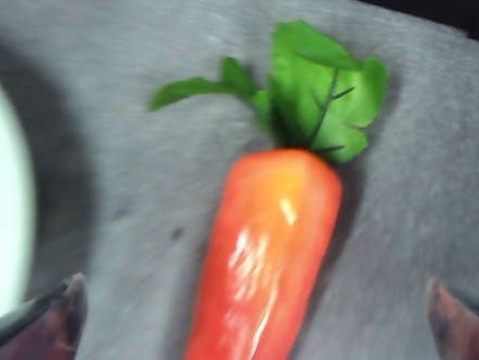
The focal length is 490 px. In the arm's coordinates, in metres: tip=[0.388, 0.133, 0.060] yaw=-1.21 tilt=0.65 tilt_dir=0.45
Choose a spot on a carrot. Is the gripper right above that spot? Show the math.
Carrot: pixel (257, 253)
Spot straight below the gripper: (262, 297)
Gap right in the picture ≈ -0.002 m
Gap up in the picture ≈ 0.012 m
Picture right, in the arm's axes = (cos(yaw), sin(yaw)) = (cos(-1.21), sin(-1.21)) = (0.353, -0.936)
Picture up, in the arm's axes = (-sin(yaw), cos(yaw)) = (0.936, 0.353)
Move = gap right × picture right + gap up × picture up = -0.002 × (0.353, -0.936) + 0.012 × (0.936, 0.353) = (0.011, 0.006) m
Target = tip + move = (0.388, 0.133) + (0.011, 0.006) = (0.399, 0.139) m
Length of the move = √(0.011² + 0.006²) = 0.013 m
Lined up (within 0.02 m)? 0.013 < 0.02, so yes
